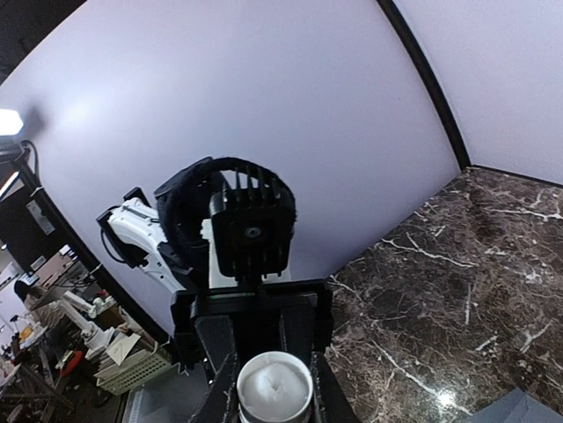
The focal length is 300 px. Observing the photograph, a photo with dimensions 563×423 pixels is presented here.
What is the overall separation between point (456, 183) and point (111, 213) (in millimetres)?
812

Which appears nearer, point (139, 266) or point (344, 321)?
point (139, 266)

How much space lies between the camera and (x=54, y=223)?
620mm

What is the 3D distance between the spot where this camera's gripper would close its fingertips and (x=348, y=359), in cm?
47.1

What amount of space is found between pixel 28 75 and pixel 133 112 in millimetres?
326

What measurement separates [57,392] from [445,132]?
393.0 centimetres

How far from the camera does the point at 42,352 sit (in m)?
2.425

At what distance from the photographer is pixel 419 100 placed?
0.727 m

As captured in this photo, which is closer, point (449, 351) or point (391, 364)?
point (449, 351)

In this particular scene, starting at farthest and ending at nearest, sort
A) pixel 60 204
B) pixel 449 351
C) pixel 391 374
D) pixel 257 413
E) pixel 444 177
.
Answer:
pixel 444 177 > pixel 60 204 > pixel 391 374 > pixel 449 351 > pixel 257 413

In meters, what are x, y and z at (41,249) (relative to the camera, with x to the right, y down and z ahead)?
(-0.667, 0.108, 0.689)

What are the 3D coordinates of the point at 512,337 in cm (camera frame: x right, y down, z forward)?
(35.1, 18.2, 31.9)

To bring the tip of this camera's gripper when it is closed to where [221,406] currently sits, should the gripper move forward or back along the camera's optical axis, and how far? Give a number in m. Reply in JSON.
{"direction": "back", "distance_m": 0.032}

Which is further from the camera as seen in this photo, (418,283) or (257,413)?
(418,283)

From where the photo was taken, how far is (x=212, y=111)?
64.6 centimetres

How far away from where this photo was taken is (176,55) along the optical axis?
598mm

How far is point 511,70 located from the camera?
44.5cm

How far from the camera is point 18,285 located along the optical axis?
7.920ft

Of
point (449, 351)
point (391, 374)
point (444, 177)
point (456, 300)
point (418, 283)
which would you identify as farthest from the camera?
point (444, 177)

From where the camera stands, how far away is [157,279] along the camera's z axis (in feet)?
1.671

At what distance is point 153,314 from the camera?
74.7cm

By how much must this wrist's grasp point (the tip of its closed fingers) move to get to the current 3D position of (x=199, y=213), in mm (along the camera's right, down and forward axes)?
(-56, -51, 131)

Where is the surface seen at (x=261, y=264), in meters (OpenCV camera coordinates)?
(-0.006, 0.026, 0.149)

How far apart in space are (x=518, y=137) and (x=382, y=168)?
370 millimetres

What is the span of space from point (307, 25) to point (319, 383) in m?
0.750

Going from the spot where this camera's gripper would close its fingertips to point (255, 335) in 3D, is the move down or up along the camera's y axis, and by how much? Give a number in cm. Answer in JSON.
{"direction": "down", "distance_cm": 2.1}

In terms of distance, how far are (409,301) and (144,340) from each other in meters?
0.703
